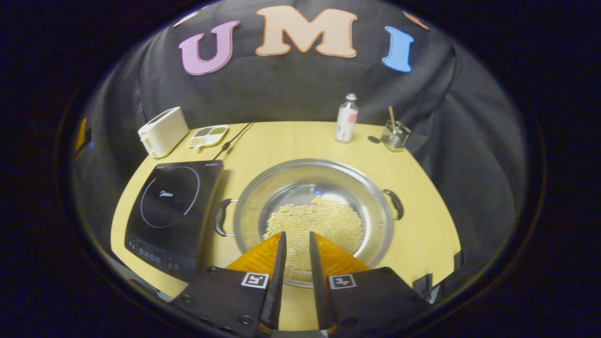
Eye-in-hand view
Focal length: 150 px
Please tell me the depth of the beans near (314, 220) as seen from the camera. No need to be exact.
0.29 meters
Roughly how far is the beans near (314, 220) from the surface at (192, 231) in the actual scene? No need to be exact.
0.24 meters
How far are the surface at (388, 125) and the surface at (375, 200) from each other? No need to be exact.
0.39 meters
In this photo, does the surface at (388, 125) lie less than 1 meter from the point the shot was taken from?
yes
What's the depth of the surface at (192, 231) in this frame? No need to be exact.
0.20 meters
